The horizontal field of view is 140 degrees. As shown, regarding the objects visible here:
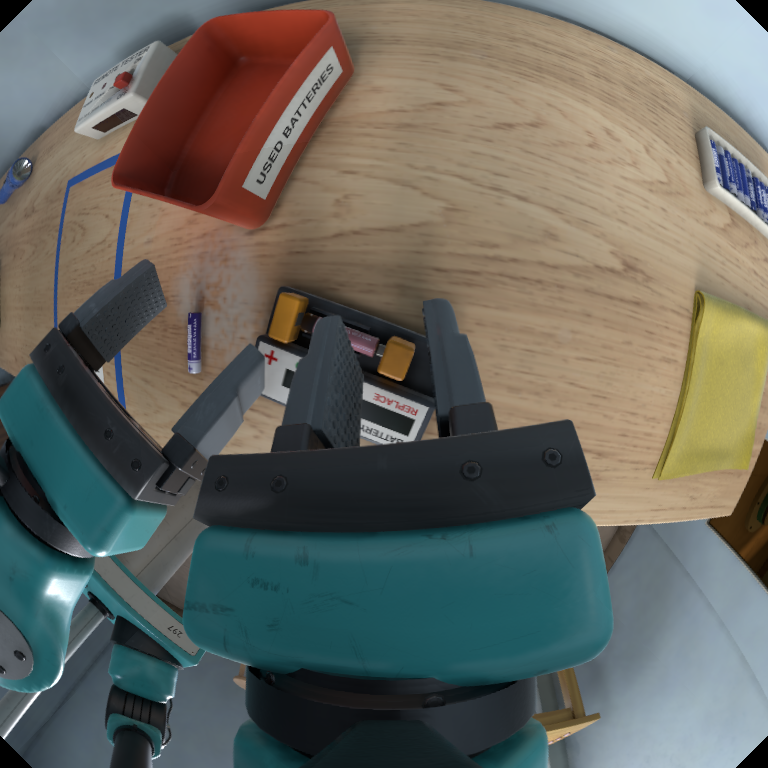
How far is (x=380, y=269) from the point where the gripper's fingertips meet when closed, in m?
0.065

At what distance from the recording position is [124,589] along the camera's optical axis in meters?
0.372

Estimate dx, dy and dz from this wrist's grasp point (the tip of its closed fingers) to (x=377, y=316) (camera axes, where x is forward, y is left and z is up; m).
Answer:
(0.050, 0.006, 0.022)

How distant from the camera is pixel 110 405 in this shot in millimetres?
90

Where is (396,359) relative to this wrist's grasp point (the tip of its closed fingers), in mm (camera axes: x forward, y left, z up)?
(22, -4, -5)

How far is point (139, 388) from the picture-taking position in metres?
0.219

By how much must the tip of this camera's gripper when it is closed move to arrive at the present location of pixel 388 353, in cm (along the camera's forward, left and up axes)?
(2.2, 0.0, -0.2)

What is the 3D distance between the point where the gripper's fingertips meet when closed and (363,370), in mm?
50

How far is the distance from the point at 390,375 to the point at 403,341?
2.0cm

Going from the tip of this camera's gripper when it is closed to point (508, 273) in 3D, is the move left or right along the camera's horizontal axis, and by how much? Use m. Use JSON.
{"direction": "right", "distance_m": 0.069}

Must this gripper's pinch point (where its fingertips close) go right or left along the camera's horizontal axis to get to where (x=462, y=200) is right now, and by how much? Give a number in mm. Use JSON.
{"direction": "right", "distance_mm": 43}

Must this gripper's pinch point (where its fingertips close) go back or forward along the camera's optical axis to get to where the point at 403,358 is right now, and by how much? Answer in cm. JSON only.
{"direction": "forward", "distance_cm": 2.2}

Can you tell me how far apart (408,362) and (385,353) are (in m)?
0.012

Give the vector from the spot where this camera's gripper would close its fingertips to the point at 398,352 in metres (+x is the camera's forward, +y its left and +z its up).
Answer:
(0.021, -0.005, -0.002)

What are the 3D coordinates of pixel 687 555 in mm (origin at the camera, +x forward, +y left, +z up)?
(589, -1036, -586)

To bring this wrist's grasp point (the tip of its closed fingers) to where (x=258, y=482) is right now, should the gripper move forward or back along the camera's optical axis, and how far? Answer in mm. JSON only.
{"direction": "back", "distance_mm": 61}

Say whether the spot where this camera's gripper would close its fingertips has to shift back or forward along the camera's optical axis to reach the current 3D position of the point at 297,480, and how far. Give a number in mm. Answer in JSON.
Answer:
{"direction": "back", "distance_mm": 63}

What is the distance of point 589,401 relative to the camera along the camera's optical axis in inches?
6.91

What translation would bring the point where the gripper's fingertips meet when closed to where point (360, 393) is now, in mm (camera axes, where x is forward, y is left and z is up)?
(3, 12, -21)
